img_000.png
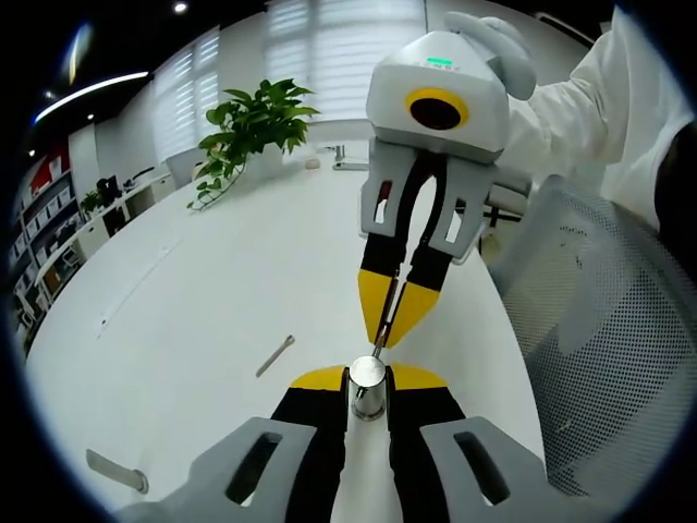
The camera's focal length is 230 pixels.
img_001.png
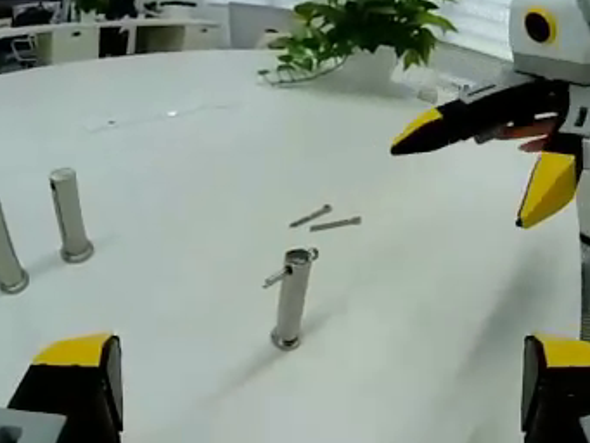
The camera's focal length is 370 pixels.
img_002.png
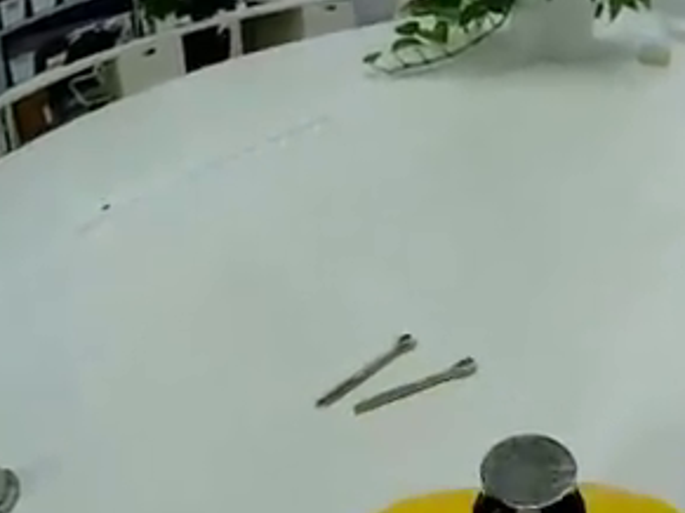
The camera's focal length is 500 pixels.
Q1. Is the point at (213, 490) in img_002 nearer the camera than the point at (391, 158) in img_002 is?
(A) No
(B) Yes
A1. B

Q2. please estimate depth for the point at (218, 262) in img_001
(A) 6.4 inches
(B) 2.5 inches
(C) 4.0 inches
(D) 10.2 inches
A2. D

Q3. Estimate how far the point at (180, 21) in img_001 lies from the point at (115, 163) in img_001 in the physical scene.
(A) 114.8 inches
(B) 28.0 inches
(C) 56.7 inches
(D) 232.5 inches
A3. A

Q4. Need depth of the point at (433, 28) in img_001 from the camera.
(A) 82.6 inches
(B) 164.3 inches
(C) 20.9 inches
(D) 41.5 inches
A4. A

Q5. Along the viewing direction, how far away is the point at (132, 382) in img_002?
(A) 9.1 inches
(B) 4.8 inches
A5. A

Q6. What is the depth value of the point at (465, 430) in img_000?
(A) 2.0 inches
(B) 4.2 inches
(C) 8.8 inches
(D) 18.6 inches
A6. A

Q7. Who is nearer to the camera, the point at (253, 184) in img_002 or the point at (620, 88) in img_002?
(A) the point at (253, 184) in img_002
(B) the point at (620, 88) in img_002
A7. A

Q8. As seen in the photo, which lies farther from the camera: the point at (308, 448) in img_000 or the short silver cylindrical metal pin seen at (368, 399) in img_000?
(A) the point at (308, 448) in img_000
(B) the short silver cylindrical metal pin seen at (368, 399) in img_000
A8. B

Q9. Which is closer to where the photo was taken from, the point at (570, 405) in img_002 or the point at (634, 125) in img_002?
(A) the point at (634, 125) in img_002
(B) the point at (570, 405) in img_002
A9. B

